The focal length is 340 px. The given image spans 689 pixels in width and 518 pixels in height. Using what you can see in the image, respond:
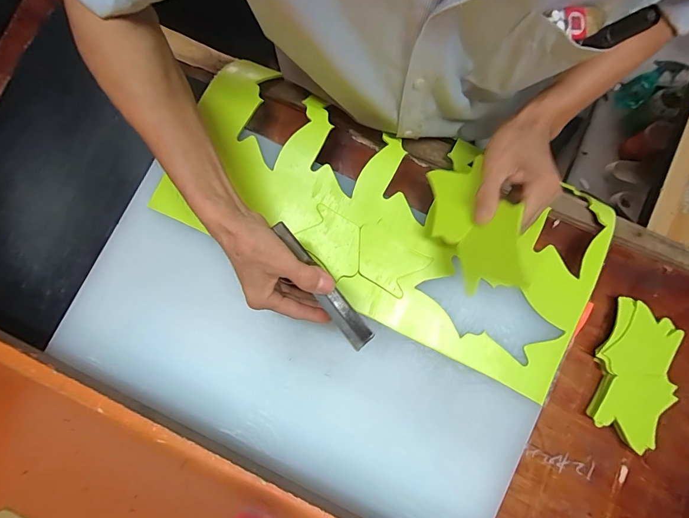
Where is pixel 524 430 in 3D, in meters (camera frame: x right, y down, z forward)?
(0.220, 0.210, 0.417)

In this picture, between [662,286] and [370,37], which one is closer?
[370,37]

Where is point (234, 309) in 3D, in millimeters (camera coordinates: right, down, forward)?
(-144, 66, 450)

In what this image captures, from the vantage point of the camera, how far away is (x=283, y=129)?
527 mm

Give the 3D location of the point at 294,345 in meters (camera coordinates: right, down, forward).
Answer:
(-0.064, 0.111, 0.440)

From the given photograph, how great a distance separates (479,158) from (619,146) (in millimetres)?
1177

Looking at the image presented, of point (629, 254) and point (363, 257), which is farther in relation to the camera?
point (629, 254)

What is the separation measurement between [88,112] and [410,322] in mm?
588

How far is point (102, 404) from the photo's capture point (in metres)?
0.36

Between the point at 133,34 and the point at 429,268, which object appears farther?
the point at 429,268

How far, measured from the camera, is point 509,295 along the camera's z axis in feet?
1.43

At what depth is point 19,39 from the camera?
568 millimetres

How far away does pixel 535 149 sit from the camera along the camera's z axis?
35.0 centimetres

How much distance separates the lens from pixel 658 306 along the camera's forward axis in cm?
46.2

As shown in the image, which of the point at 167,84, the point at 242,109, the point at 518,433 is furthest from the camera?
the point at 242,109

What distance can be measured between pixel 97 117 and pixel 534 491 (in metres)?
0.83

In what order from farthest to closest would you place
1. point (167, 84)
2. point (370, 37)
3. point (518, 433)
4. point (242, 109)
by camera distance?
point (242, 109) > point (518, 433) > point (167, 84) > point (370, 37)

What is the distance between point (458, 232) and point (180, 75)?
33.5 centimetres

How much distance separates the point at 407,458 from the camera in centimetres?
41.6

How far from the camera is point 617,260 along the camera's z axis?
0.48m

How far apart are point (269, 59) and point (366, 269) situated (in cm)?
96.1

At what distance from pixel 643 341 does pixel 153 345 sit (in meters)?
0.63

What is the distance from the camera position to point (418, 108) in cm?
37.3
